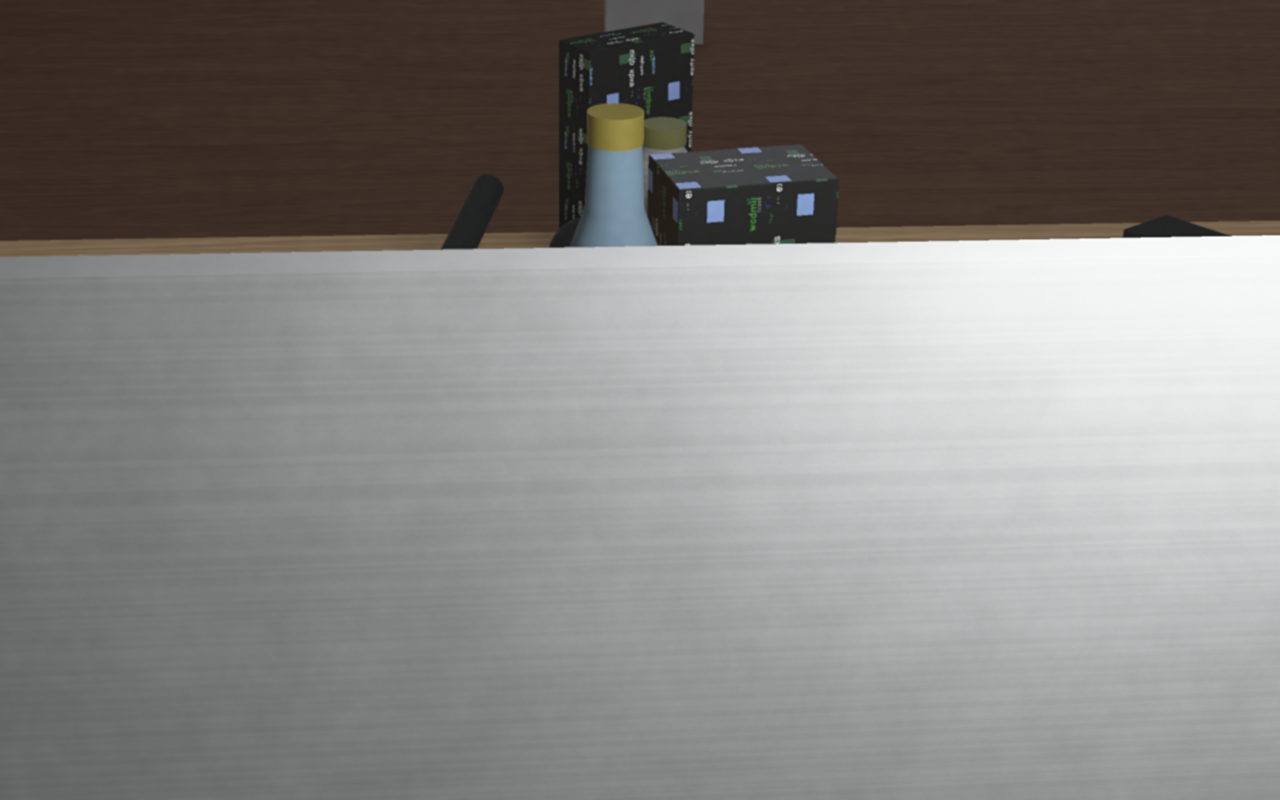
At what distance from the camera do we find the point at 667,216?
1.277 metres

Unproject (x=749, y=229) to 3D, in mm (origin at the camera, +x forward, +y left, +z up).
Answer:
(1269, -63, 98)

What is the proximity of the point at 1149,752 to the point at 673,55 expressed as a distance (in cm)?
81.0

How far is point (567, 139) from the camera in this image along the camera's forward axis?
1549mm

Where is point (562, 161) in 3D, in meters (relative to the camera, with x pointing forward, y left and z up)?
(1.561, 0.055, 0.169)

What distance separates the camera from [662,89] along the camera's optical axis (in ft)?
5.086

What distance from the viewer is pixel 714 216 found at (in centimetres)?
126.0

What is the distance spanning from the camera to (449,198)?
148.82 inches

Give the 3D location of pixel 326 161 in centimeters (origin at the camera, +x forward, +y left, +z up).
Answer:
(395.1, 56.3, 42.8)

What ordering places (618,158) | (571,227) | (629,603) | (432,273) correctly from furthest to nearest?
(571,227) → (618,158) → (629,603) → (432,273)

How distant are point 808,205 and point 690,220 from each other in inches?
2.80

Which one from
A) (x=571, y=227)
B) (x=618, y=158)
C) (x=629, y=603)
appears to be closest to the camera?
(x=629, y=603)

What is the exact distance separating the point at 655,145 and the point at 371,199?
238.2 cm

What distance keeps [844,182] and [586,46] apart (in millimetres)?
2417

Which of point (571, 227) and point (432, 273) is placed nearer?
point (432, 273)

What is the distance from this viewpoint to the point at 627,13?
465.7 centimetres

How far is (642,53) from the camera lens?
60.18 inches

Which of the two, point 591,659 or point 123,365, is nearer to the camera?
point 123,365

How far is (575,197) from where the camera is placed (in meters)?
1.558

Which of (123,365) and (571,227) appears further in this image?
(571,227)

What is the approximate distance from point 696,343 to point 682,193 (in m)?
0.497

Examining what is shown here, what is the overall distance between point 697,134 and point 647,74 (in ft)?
8.567

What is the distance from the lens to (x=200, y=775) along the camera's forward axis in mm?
816
